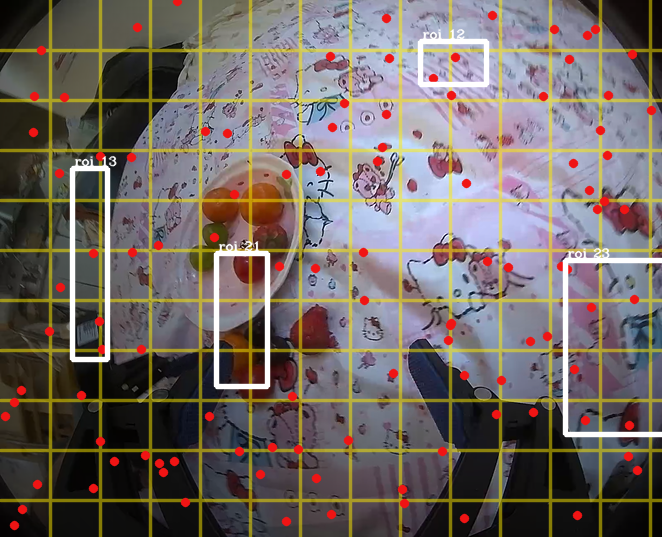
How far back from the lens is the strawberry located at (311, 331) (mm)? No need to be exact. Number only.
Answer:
181
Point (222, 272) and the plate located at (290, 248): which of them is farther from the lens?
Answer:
point (222, 272)
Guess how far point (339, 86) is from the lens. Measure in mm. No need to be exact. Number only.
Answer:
229
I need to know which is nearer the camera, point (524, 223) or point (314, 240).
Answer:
point (524, 223)
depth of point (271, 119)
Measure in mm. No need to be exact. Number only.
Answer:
265
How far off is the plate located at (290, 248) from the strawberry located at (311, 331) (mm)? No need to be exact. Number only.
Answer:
71
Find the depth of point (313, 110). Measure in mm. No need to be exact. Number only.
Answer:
245
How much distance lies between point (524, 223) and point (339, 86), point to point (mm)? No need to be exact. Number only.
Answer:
236
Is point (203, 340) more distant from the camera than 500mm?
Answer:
No
